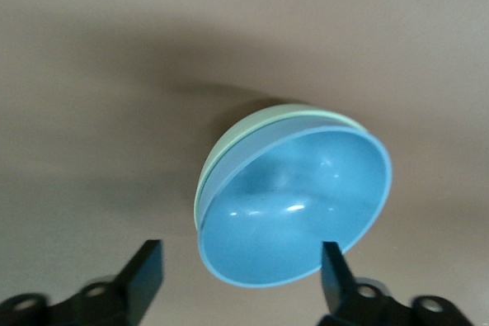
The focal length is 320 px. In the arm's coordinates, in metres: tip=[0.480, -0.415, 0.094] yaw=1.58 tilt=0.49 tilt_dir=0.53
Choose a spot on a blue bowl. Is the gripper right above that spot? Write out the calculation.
Blue bowl: pixel (304, 181)
Spot straight below the gripper: (216, 158)
Offset right in the image ≈ 0.067 m
Offset up in the image ≈ -0.029 m
Image right, in the arm's axes = (cos(yaw), sin(yaw)) = (cos(1.58), sin(1.58)) = (-0.009, 1.000)
Image up, in the arm's axes = (-sin(yaw), cos(yaw)) = (-1.000, -0.009)
Move = offset right · image right + offset up · image up = 0.067 · (-0.009, 1.000) + (-0.029) · (-1.000, -0.009) = (0.028, 0.067) m
Target = tip + move = (0.480, -0.415) + (0.028, 0.067) = (0.508, -0.348) m
Length of the move = √(0.028² + 0.067²) = 0.073 m
Lined up (within 0.02 m)? 0.073 ≥ 0.02, so no
